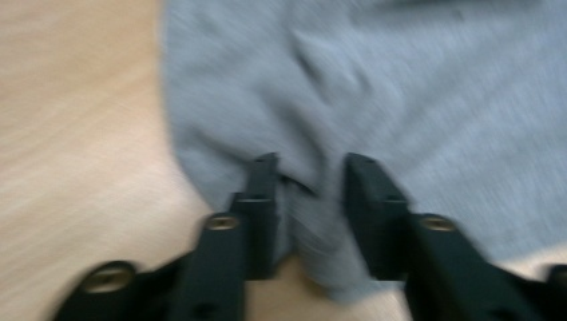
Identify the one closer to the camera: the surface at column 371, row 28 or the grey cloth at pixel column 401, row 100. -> the grey cloth at pixel column 401, row 100
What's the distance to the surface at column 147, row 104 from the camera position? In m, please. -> about 0.15 metres
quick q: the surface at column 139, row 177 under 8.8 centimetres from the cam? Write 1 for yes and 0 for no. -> 0
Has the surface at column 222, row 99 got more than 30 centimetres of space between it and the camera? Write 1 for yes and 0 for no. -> 0
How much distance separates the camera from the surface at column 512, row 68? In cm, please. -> about 15 centimetres
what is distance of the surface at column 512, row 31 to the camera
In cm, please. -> about 16 centimetres
